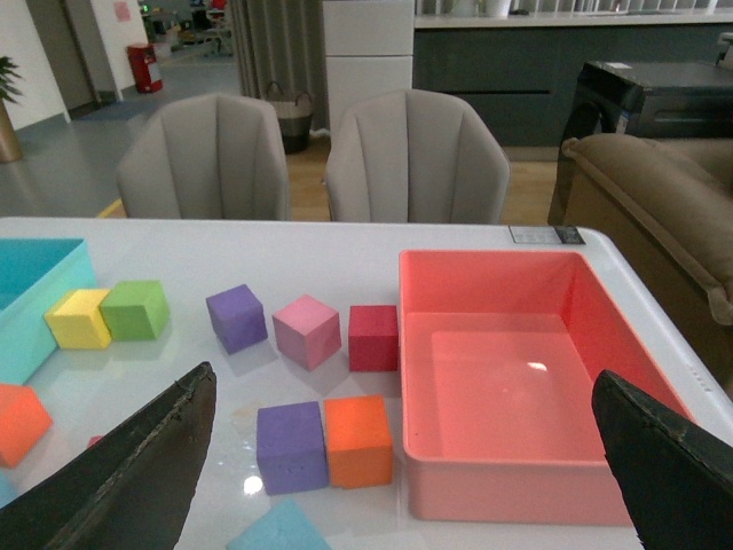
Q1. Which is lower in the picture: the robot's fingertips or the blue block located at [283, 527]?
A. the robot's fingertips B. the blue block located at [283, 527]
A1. B

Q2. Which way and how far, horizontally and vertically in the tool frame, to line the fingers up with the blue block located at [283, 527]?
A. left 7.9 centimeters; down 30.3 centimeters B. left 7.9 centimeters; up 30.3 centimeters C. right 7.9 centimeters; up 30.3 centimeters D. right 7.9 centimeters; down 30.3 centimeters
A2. A

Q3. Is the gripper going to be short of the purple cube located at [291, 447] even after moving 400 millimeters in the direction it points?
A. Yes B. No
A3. B

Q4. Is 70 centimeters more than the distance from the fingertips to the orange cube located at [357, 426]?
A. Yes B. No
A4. A

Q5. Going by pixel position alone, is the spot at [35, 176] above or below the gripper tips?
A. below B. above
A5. B

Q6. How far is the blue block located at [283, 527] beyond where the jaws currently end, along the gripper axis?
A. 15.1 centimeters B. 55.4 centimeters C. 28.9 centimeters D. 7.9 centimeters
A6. A

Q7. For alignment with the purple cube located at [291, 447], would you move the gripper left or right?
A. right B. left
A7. B

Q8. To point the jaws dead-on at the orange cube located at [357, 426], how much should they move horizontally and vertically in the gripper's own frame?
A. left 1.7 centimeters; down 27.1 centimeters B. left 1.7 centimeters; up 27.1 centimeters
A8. A

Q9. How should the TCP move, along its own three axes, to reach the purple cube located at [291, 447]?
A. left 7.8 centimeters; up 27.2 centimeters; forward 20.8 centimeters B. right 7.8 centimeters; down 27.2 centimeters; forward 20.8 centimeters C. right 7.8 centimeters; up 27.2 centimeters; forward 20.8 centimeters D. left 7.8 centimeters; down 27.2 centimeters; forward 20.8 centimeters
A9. D

